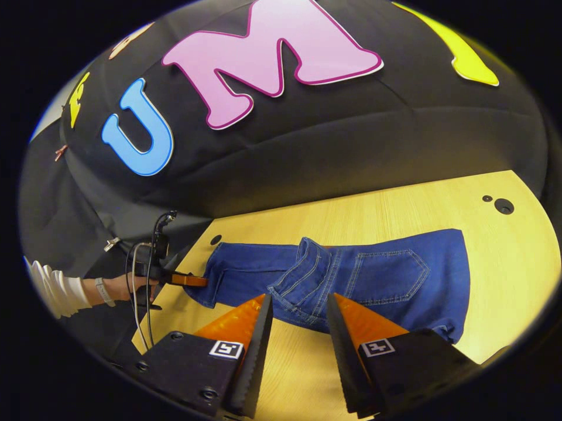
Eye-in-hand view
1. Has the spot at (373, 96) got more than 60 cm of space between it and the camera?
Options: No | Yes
No
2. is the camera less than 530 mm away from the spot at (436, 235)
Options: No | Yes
Yes
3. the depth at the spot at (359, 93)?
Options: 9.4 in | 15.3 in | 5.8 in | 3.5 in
9.4 in
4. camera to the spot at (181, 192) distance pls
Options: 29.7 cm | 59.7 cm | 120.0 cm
59.7 cm
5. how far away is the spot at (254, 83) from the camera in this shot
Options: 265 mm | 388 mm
265 mm
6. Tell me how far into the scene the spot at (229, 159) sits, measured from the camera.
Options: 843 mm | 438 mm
438 mm
